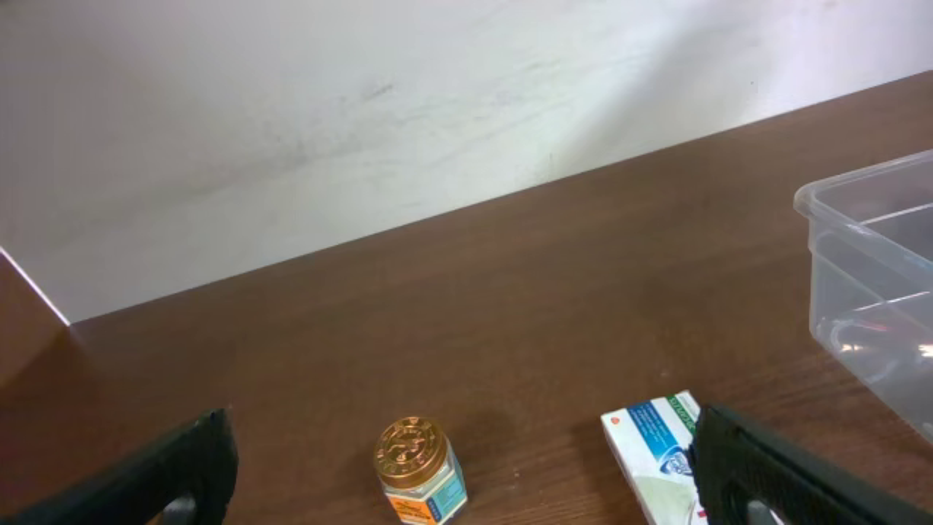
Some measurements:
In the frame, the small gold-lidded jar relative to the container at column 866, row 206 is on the left.
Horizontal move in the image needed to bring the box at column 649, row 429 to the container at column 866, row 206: right.
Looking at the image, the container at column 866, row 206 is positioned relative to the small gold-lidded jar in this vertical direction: up.
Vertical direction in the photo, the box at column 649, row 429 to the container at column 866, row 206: up.
